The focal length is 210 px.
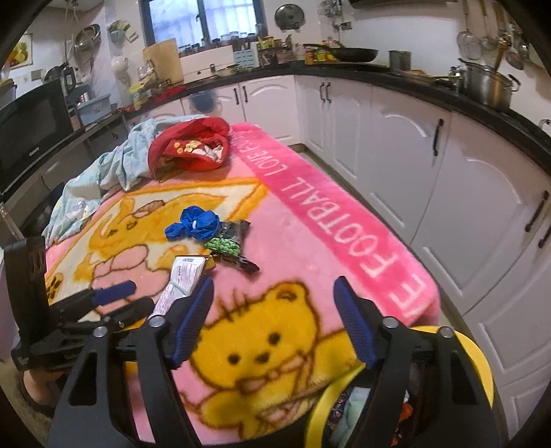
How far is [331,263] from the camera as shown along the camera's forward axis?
0.825 feet

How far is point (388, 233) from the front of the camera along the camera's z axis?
27.3 centimetres

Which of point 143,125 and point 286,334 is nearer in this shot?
point 286,334

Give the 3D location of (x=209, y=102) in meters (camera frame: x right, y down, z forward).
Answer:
(-0.433, -0.832, 1.196)

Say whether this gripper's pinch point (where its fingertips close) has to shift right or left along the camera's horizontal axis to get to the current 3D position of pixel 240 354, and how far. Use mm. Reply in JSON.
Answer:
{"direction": "left", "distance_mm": 35}

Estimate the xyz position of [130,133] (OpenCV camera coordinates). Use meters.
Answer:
(-0.452, -0.290, 0.504)

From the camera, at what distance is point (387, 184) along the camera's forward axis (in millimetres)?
818

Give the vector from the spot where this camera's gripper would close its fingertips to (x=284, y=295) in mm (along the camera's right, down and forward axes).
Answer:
(11, 41, 99)

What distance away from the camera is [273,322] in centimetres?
20.6

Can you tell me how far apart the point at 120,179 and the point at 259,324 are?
0.52 metres

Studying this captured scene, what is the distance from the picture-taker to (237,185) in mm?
402

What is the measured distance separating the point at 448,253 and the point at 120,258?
3.033ft

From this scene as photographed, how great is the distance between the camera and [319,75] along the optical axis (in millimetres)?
983

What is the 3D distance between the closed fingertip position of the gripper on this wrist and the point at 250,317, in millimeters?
108

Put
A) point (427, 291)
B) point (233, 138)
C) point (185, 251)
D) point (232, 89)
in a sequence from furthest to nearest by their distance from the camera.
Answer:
point (232, 89)
point (233, 138)
point (185, 251)
point (427, 291)

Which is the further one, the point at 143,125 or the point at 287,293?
the point at 143,125

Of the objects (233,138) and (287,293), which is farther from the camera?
(233,138)

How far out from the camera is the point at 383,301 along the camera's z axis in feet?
0.66

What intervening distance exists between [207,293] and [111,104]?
5.354 feet

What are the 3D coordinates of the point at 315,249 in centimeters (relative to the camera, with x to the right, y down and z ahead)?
(5.4, 3.0, 27.0)

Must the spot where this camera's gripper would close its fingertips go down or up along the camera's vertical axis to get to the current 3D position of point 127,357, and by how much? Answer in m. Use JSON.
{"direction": "down", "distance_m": 0.018}

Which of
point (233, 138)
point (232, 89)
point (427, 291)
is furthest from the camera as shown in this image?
point (232, 89)

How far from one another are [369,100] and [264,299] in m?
0.89

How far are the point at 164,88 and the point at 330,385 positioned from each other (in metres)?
2.05

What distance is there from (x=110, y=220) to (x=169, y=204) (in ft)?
0.58

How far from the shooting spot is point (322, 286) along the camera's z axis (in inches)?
9.04

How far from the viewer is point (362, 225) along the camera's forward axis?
29.1 cm
